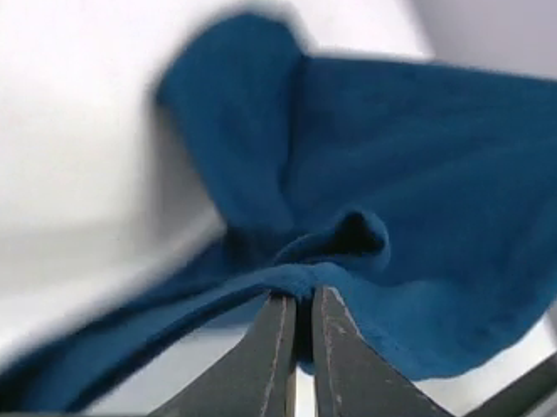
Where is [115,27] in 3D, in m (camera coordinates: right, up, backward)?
(-0.134, 0.149, -0.555)

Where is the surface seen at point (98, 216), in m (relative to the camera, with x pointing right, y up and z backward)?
(-0.125, -0.005, -0.465)

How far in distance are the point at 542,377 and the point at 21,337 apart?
0.617 m

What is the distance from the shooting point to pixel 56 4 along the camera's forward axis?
20.64 inches

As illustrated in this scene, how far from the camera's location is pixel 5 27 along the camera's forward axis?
484 mm

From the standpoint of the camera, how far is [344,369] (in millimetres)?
94

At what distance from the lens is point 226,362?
98 mm

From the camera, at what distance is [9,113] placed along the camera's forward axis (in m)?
0.455

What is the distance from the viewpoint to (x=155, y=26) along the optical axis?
58.8 cm

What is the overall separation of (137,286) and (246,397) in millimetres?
390

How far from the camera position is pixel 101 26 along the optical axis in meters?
0.546

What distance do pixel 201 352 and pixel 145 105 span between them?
0.780 feet

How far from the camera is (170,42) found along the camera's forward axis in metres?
0.589

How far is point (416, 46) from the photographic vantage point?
0.908 meters

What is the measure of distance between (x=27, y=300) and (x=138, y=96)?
0.199 metres

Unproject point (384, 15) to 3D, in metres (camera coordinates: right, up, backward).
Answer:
(0.143, 0.259, -0.886)
